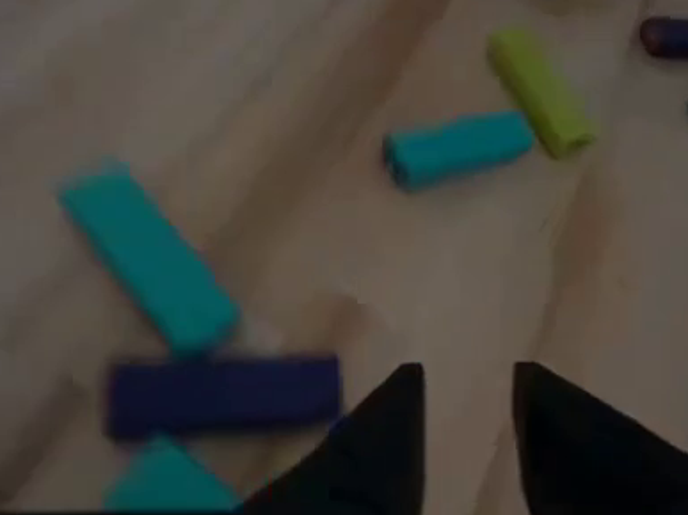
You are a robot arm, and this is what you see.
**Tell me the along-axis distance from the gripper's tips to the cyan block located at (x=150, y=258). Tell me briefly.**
0.094 m forward.

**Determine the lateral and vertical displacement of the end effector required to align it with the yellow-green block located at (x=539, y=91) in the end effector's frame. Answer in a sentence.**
Go 0.054 m to the right and 0.049 m up.

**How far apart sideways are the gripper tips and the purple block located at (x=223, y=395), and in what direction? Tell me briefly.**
0.074 m to the left or so.

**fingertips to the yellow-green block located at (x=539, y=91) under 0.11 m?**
No.

